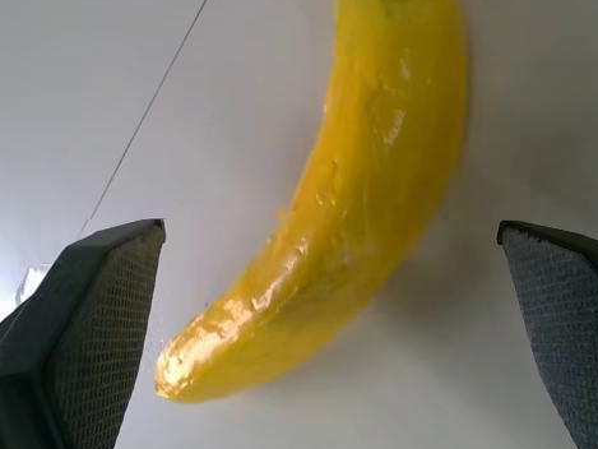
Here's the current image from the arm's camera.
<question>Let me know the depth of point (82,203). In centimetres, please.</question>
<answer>24.8 centimetres</answer>
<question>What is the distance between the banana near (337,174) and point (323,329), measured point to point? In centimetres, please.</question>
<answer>4.1 centimetres</answer>
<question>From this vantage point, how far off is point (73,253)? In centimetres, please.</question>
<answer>7.4 centimetres</answer>
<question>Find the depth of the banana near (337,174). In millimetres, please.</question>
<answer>104 millimetres</answer>
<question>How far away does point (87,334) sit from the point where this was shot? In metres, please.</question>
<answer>0.066 metres</answer>
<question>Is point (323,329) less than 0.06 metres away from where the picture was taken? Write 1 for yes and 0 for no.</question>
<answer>0</answer>
